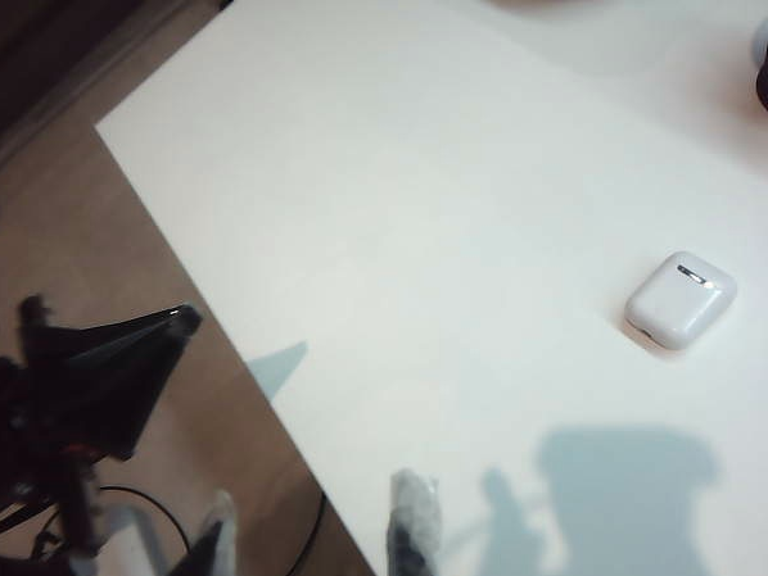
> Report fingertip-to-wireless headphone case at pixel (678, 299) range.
31.2 cm.
